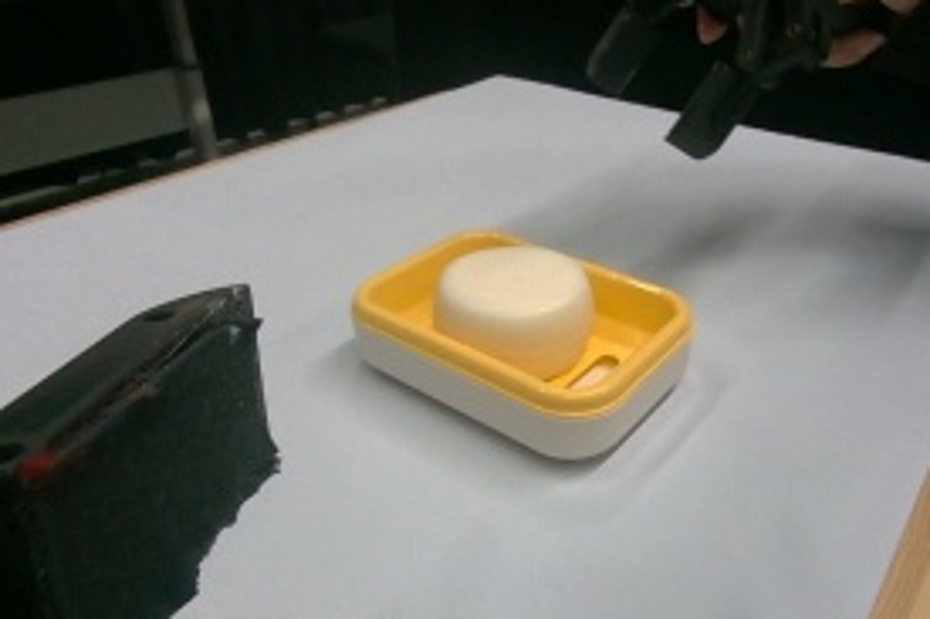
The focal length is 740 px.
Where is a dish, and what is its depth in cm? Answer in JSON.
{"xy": [515, 377], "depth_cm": 26.5}
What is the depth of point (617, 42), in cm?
38.3
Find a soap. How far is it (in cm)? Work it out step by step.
Position in the image: (515, 306)
Edges: (447, 267), (591, 334)
Size in the image = √((591 − 447)² + (334 − 267)²) = 159 px
Physical size ≈ 6.6 cm
Distance from the camera = focal length × physical size / size in the image = 740 × 6.6 / 159 = 30.7 cm
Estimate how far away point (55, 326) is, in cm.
35.5
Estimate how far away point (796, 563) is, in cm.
24.0
